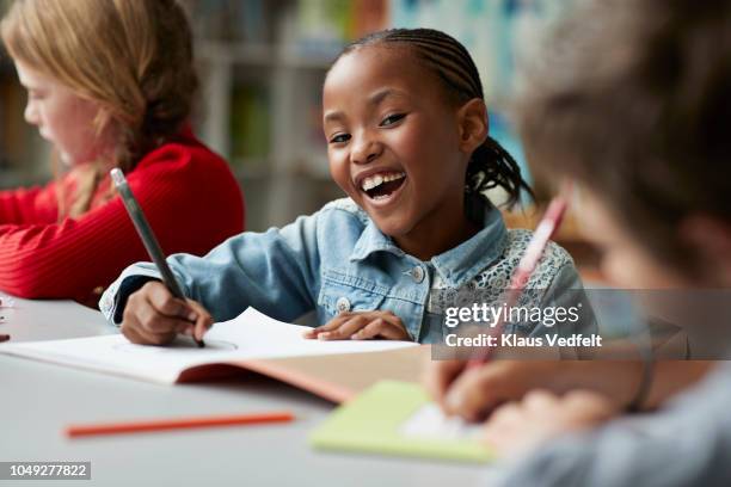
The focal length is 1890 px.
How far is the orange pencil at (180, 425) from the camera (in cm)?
142.8
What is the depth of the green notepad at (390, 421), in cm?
138.1
